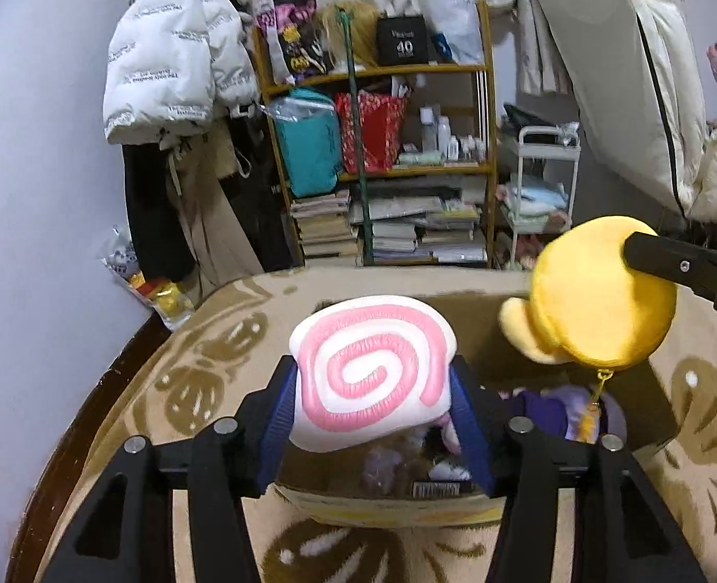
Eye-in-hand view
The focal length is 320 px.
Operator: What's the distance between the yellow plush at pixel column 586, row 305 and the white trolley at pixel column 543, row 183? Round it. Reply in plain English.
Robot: I'd say 98 cm.
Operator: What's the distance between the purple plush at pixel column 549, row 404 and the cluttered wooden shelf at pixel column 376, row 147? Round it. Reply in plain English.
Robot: I'd say 90 cm.
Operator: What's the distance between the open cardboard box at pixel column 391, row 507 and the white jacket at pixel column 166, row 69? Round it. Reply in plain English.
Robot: I'd say 85 cm.
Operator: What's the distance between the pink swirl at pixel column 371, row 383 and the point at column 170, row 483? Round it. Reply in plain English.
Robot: I'd say 7 cm.
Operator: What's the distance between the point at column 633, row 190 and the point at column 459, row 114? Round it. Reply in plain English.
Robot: I'd say 91 cm.
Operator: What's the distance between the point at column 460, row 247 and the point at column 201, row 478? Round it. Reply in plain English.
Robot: I'd say 112 cm.
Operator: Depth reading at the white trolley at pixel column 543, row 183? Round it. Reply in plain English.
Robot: Estimated at 89 cm.
